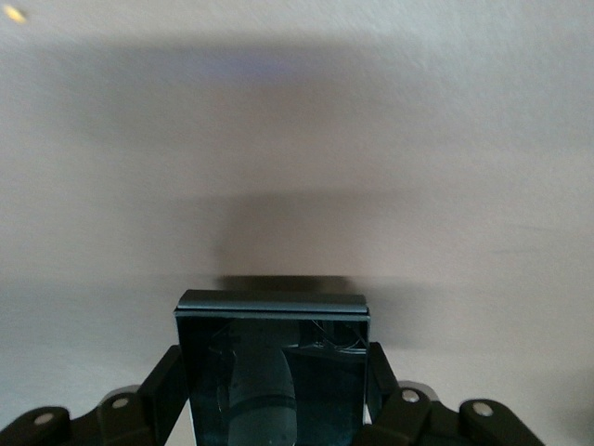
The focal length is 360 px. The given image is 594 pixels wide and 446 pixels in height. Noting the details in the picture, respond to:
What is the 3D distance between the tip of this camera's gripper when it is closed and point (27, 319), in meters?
0.117

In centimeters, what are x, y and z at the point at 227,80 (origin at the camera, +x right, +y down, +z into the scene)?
(-2.4, -4.9, 12.1)

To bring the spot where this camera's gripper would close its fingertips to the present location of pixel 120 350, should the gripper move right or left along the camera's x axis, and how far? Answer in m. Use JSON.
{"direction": "left", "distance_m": 0.076}

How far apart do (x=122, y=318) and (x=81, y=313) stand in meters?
0.019

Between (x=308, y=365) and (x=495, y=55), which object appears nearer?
(x=495, y=55)

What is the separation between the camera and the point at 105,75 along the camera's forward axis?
0.121m

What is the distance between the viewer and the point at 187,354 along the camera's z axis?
5.38 inches

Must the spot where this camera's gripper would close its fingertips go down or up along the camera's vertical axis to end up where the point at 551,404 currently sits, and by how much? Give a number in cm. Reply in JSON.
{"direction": "down", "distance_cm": 3.1}

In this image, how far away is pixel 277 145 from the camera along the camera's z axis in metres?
0.130

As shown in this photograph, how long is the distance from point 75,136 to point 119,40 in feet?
0.127

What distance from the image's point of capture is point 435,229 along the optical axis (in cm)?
14.2

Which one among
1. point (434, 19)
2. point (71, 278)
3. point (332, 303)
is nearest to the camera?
point (434, 19)

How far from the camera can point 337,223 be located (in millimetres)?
142

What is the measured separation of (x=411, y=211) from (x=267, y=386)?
0.292ft

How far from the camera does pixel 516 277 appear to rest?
0.491ft

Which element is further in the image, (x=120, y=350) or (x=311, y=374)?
(x=120, y=350)

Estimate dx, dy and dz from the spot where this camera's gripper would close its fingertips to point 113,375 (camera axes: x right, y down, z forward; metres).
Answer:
(-0.083, 0.017, 0.016)

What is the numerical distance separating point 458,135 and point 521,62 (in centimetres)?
2.9

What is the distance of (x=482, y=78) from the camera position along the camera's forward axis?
0.388 ft

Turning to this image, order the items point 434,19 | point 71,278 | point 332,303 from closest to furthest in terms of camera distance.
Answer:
point 434,19
point 332,303
point 71,278

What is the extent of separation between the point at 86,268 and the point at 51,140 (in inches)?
2.17

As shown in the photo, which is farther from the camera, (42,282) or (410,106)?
(42,282)

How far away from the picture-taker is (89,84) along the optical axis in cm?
12.3

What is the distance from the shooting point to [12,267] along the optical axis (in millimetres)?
155

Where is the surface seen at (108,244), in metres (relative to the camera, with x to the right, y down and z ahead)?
(-0.080, 0.008, 0.149)

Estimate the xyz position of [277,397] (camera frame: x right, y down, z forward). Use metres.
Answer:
(-0.009, 0.069, 0.142)

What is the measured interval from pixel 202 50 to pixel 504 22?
96mm
